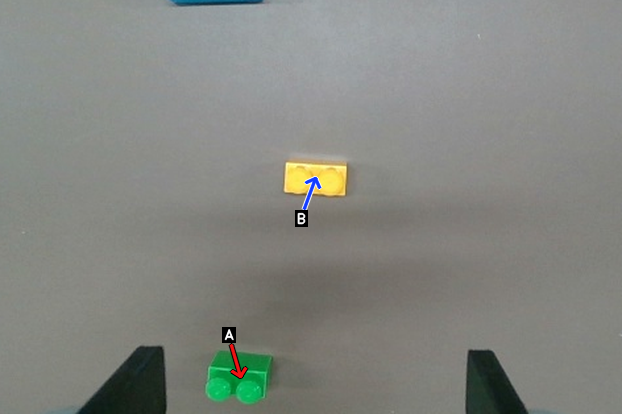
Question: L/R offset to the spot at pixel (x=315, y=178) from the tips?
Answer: Left 2.6 centimeters

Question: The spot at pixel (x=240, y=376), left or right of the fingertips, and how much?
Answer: Left 10.9 centimeters

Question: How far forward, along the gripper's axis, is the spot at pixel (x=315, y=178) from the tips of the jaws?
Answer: Roughly 36.1 centimeters

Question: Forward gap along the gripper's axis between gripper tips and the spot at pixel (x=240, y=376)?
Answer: Roughly 36.8 centimeters

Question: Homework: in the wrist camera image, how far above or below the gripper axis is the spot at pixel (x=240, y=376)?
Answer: Down 19.7 centimeters

